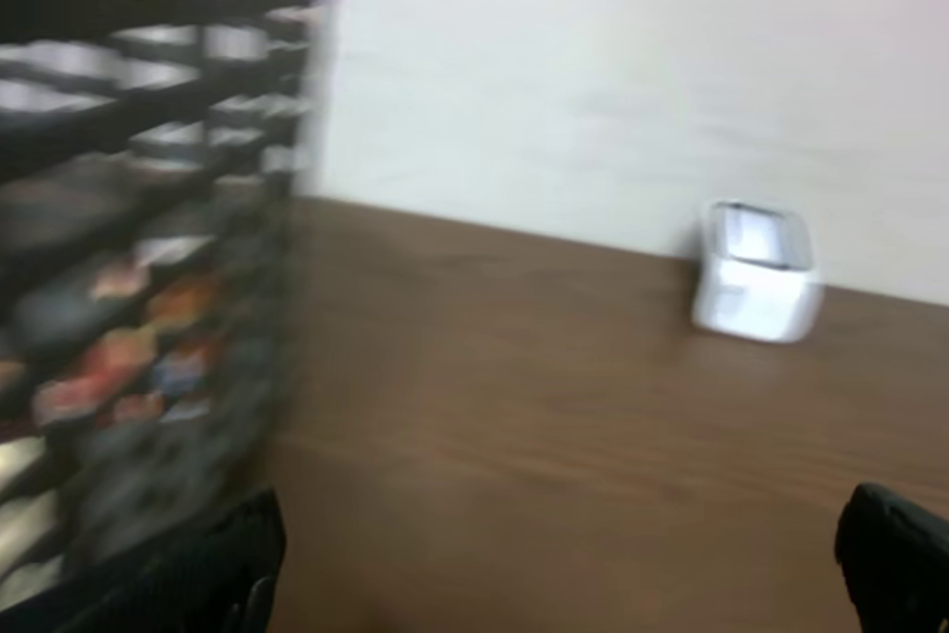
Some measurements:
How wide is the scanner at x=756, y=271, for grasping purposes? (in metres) Approximately 0.104 metres
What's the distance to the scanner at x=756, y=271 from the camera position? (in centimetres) Approximately 48.5 centimetres
